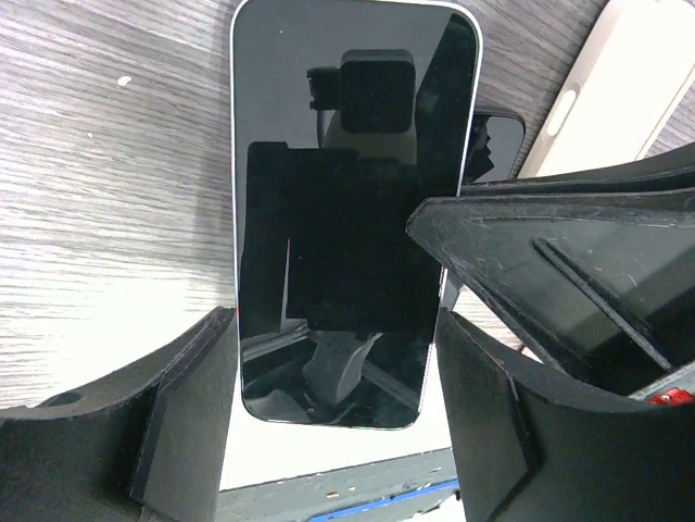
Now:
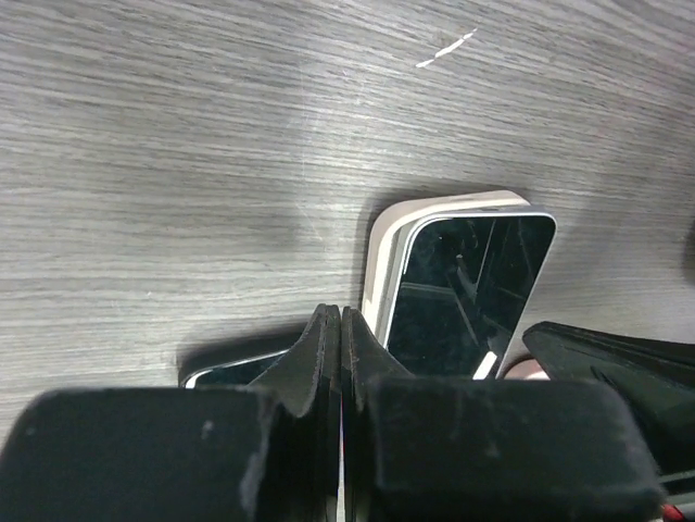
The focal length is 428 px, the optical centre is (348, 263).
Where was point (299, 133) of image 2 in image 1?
out of view
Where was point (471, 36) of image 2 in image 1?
out of view
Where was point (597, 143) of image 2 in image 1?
out of view
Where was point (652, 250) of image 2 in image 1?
out of view
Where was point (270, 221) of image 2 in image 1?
out of view
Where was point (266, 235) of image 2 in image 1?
out of view
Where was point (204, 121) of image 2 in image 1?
out of view
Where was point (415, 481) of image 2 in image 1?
on the gripper
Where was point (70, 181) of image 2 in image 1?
out of view
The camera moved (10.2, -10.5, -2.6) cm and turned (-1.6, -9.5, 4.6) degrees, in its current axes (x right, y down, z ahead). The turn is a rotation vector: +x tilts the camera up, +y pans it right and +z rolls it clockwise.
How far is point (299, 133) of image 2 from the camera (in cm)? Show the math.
Match in image 1: out of view, so can't triangulate
Estimated depth ≈ 14.1 cm
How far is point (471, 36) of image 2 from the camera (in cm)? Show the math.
Match in image 1: out of view, so can't triangulate
Estimated depth ≈ 14.4 cm
